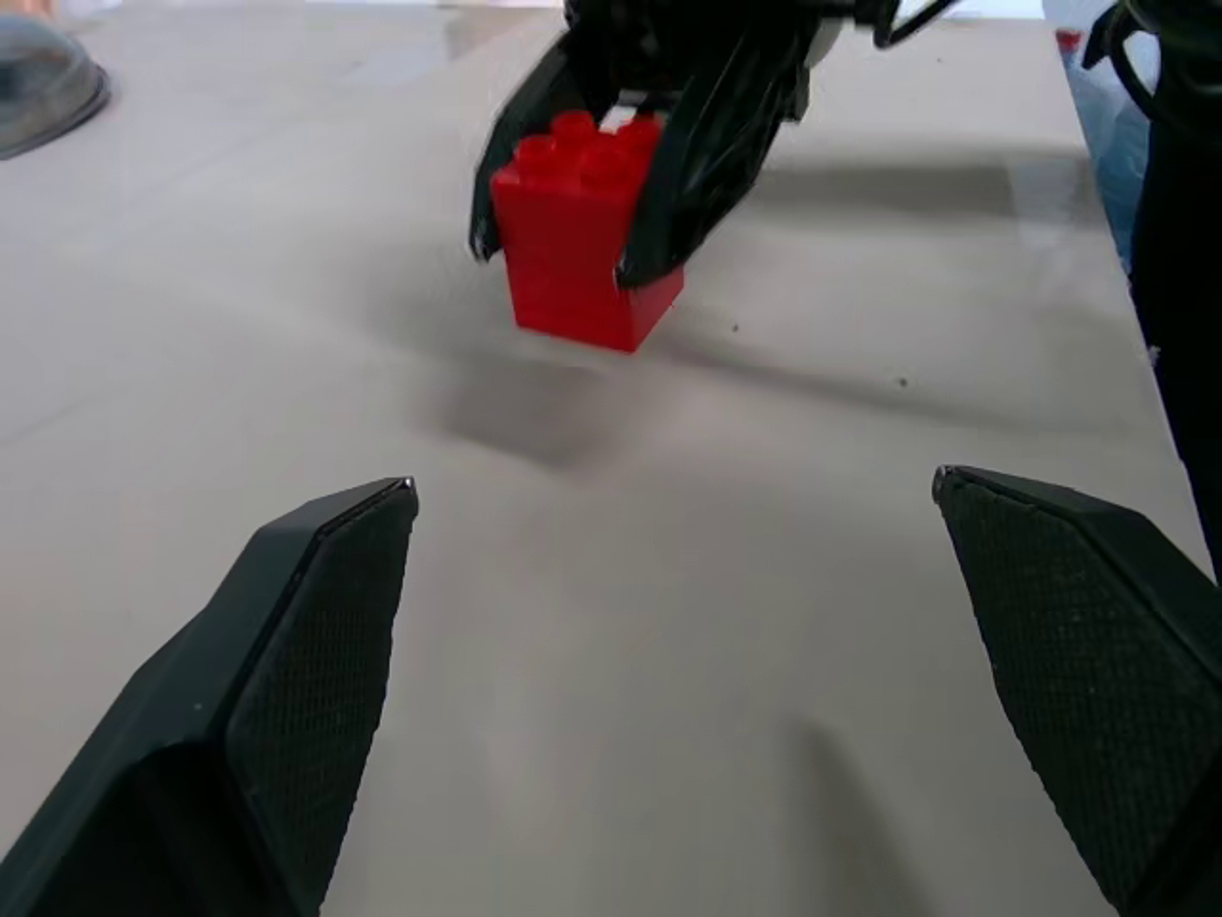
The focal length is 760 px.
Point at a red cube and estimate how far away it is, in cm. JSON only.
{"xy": [566, 195], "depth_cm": 14.7}
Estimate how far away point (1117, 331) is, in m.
0.215
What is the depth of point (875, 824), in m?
0.116
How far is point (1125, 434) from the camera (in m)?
0.183
